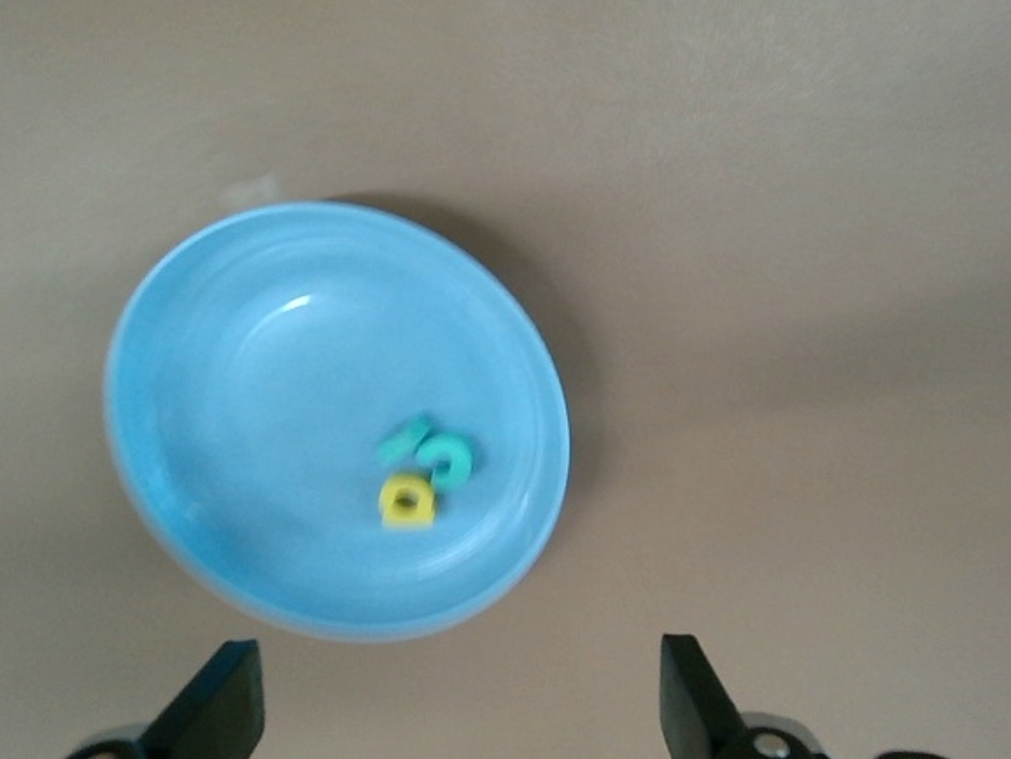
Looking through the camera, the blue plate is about 286 mm away.
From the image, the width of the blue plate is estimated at 195 mm.
